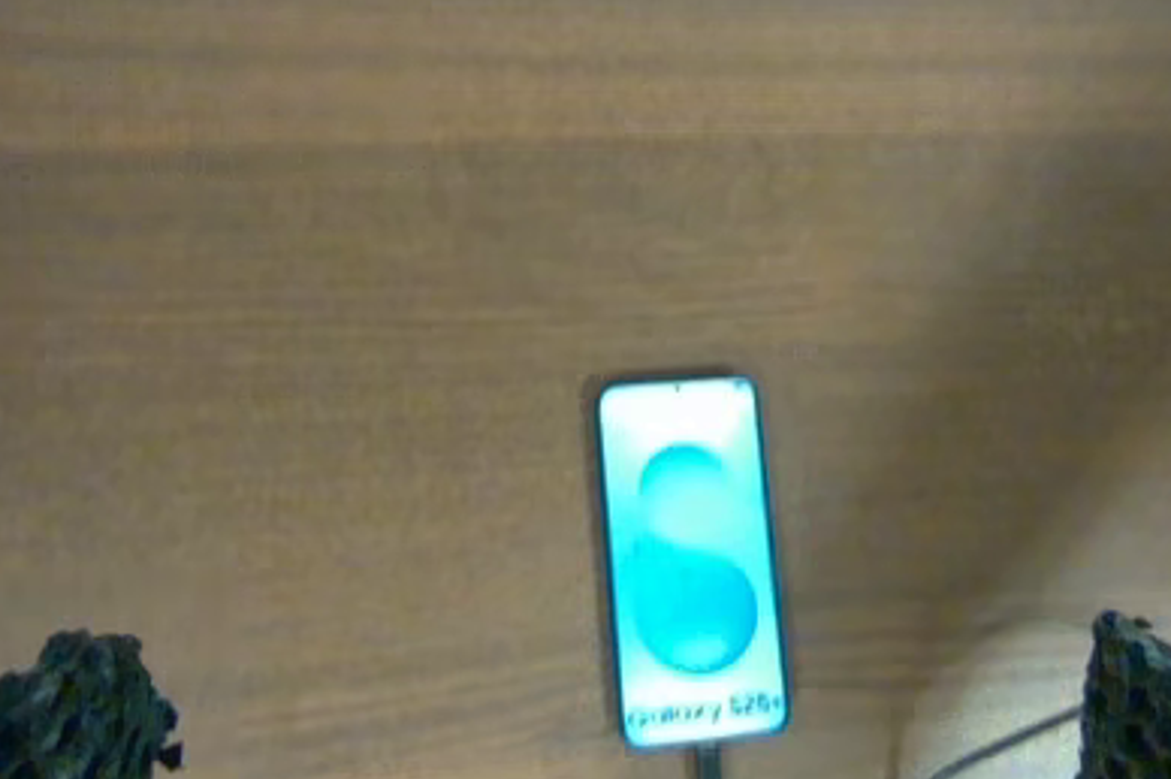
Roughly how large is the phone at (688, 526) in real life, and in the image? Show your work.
Physical size ≈ 16.0 cm
Edge pixels: (676, 378), (707, 742)
Apparent size = √((707 − 676)² + (742 − 378)²) = 365 px
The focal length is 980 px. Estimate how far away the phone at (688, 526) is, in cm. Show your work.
Depth = focal length × physical size ÷ apparent size = 980 × 16.0 ÷ 365 = 43.0 cm
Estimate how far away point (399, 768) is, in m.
0.411
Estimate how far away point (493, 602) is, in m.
0.430
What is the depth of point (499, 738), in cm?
42.0
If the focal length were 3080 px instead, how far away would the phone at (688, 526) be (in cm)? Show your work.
Depth = focal length × physical size ÷ apparent size = 3080 × 16.0 ÷ 365 = 135.0 cm
